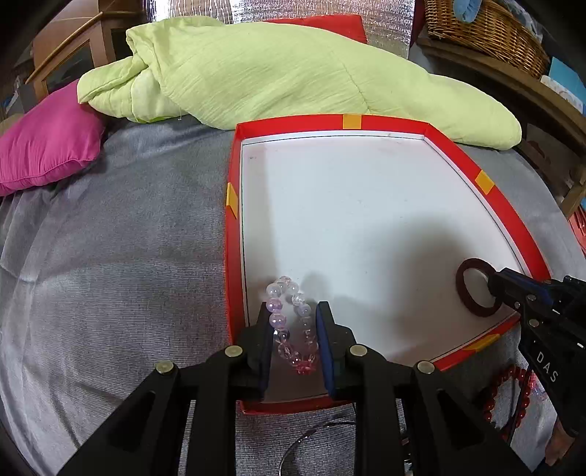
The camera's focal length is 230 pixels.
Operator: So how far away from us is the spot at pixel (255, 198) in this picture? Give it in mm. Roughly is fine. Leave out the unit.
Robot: 188
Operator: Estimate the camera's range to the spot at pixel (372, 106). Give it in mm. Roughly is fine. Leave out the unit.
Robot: 259
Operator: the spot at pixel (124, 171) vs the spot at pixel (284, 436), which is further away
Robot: spot at pixel (124, 171)
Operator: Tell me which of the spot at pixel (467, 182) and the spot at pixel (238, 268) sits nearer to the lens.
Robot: spot at pixel (238, 268)
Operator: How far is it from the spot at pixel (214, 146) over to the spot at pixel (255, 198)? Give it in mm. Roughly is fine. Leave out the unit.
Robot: 142
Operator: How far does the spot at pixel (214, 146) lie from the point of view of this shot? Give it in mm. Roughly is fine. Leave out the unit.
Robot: 264
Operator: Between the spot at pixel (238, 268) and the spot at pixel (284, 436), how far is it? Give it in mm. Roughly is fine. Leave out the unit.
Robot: 106
